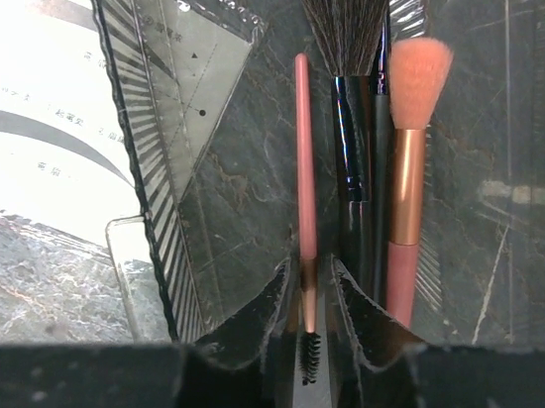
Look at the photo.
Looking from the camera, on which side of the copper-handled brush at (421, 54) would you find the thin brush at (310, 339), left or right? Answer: left
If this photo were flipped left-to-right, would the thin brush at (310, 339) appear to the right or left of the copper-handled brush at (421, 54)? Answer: right
